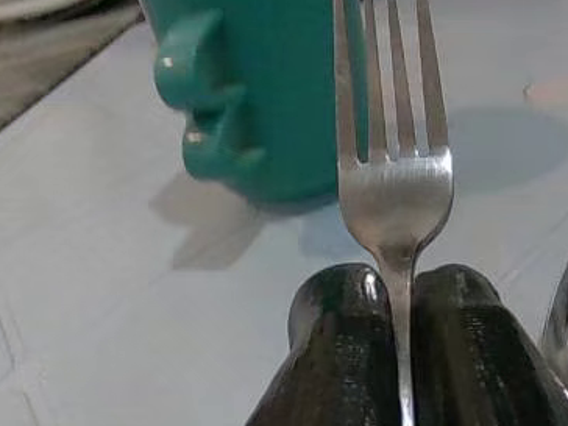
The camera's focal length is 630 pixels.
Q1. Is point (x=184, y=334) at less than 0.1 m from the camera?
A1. nope

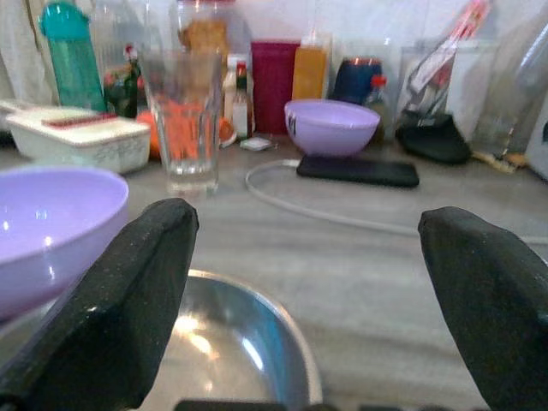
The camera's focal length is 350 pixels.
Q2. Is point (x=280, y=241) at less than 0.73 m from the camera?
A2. yep

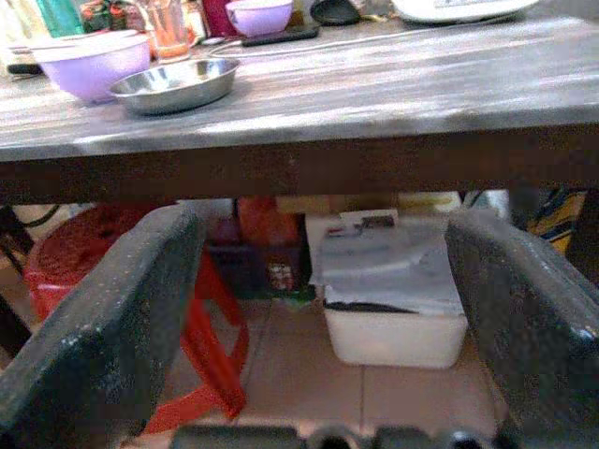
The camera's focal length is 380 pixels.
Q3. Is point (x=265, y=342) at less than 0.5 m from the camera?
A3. nope

